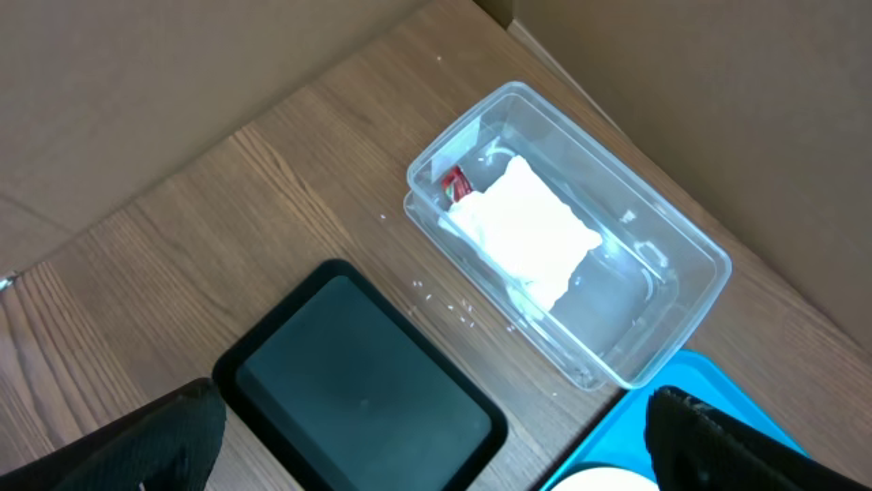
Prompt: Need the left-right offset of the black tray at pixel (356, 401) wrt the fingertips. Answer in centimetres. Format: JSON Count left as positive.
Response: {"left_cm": 8.9}

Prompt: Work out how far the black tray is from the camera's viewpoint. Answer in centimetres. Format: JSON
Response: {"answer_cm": 48.2}

